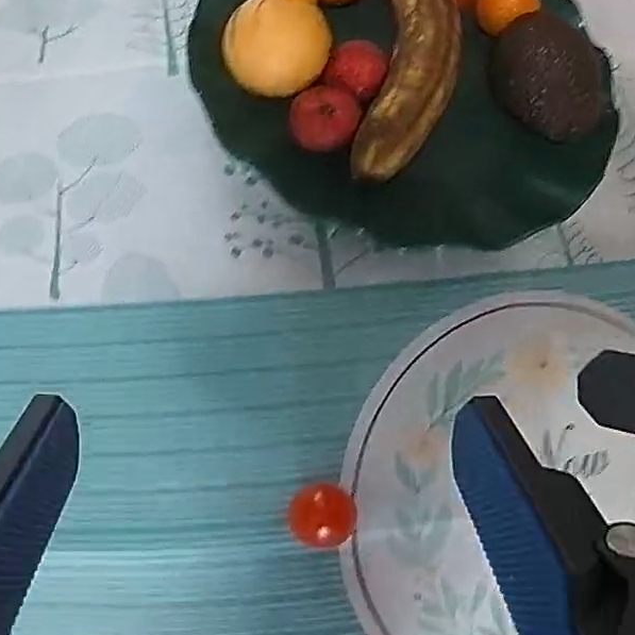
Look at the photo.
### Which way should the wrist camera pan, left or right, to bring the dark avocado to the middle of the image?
right

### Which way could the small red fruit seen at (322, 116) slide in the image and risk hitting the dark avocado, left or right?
right

